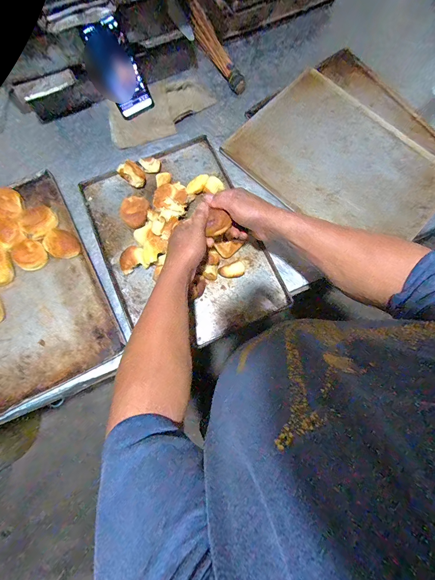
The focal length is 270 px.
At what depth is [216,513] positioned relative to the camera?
0.179 m

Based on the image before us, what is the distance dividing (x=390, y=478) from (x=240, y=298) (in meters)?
0.398

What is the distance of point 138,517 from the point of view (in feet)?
0.658

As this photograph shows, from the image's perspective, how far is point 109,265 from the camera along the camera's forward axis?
0.577 m

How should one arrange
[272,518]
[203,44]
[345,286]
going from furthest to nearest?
[203,44] → [345,286] → [272,518]

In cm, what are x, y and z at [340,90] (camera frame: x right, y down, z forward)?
(30.5, -49.6, 68.0)

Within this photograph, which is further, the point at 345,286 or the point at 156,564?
the point at 345,286

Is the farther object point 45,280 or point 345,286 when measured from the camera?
point 45,280

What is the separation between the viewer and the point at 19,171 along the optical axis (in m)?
0.628

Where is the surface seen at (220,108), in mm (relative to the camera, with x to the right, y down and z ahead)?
(7, -452, 682)

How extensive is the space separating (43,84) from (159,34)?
260mm

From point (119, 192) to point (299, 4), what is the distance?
0.654m

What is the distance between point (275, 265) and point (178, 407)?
1.197 ft

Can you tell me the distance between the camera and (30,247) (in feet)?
1.813

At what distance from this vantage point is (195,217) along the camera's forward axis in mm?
443

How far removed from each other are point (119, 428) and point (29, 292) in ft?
1.404

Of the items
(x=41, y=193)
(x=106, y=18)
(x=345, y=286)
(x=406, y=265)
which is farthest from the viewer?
(x=41, y=193)

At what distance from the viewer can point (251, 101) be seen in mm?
689

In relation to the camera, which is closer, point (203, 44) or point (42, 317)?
point (42, 317)

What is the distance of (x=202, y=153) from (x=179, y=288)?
40.3 centimetres

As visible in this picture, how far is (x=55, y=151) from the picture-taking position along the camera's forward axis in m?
0.637

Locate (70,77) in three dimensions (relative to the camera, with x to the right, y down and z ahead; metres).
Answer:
(-0.306, -0.442, 0.569)

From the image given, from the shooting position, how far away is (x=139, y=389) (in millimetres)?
295
